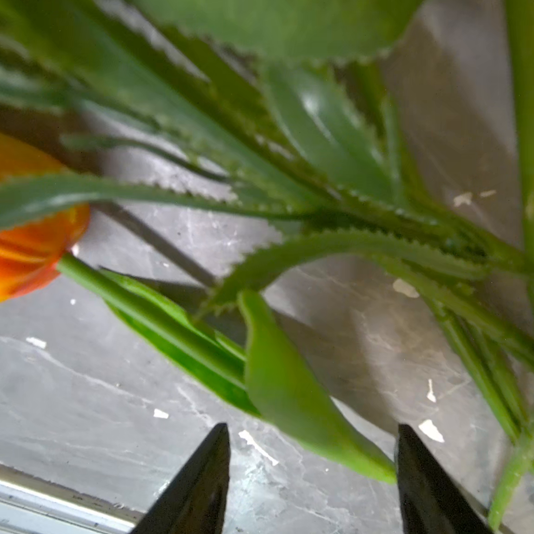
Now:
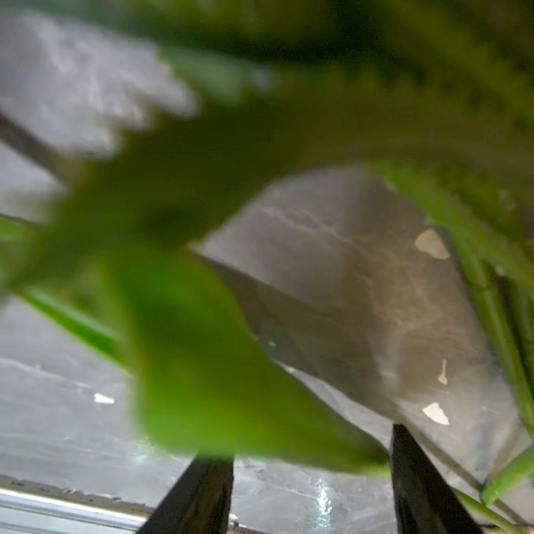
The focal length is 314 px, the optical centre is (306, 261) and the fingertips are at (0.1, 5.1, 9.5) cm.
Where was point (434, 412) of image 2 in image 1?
[429, 429]
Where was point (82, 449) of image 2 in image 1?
[136, 462]
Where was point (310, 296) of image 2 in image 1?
[321, 327]
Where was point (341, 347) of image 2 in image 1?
[345, 368]
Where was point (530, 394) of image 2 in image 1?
[504, 408]
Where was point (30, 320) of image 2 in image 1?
[119, 346]
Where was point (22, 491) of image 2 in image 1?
[80, 504]
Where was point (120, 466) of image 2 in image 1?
[163, 479]
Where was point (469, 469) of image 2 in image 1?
[471, 490]
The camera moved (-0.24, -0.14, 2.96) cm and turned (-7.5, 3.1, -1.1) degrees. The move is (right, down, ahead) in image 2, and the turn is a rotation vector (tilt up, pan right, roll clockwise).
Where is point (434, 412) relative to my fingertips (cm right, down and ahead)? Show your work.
Match in image 1: (429, 429)
Lens distortion: small
Without the rotation = (429, 429) rotated by (7.5, -3.1, 1.1) degrees = (401, 379)
Parallax in x = 401 - 434 = -33 px
Pixels from centre = 401 - 306 = 95 px
Depth = (focal length * move right - pixels from centre * move ahead) / parallax = (314 * (-0.24) - 95 * 2.96) / (-33) = (-75.36 - 281.2) / (-33) = -356.56 / (-33) = 10.8 cm
Right of the camera ~ 4.4 cm
Down from the camera ~ 4.8 cm
Offset = (right, down, depth) - fingertips = (4.4, 4.8, 10.8) - (0.1, 5.1, 9.5) = (4.3, -0.3, 1.3) cm
If I closed now, would that point be between the fingertips? maybe
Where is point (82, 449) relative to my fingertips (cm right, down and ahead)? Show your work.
Match in image 1: (136, 462)
Lens distortion: small
Without the rotation = (136, 462) rotated by (7.5, -3.1, 1.1) degrees = (123, 410)
Parallax in x = 123 - 82 = 41 px
Pixels from centre = 123 - 306 = -183 px
Depth = (focal length * move right - pixels from centre * move ahead) / parallax = (314 * (-0.24) - (-183) * 2.96) / 41 = (-75.36 - (-541.68)) / 41 = 466.32 / 41 = 11.4 cm
Right of the camera ~ -8.2 cm
Down from the camera ~ 6.4 cm
Offset = (right, down, depth) - fingertips = (-8.2, 6.4, 11.4) - (0.1, 5.1, 9.5) = (-8.3, 1.3, 1.9) cm
If I closed now, would that point be between the fingertips? no
